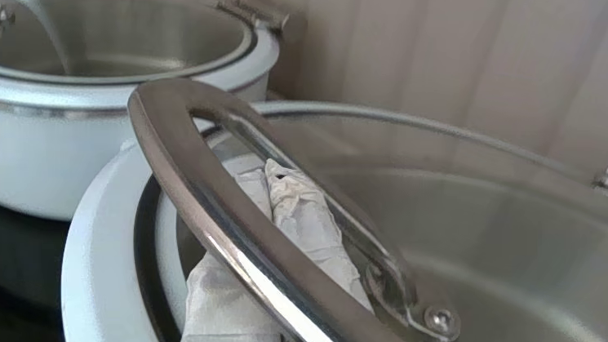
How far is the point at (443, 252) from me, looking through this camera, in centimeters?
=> approximately 38cm
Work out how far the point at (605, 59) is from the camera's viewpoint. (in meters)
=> approximately 0.40m
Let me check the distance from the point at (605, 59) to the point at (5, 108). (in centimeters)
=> approximately 43cm
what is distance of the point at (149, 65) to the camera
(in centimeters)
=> approximately 62cm
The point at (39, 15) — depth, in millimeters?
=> approximately 575mm
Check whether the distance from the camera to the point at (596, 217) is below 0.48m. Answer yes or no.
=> yes
